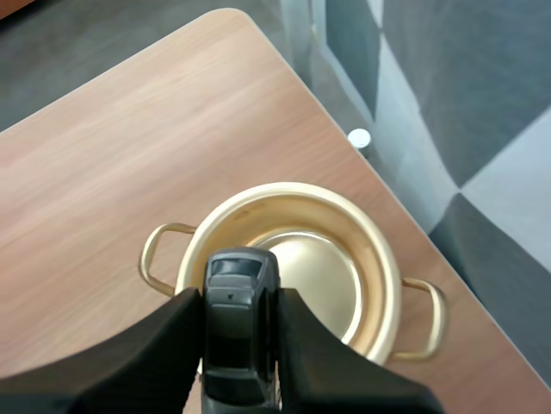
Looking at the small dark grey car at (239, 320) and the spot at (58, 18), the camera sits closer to the small dark grey car at (239, 320).
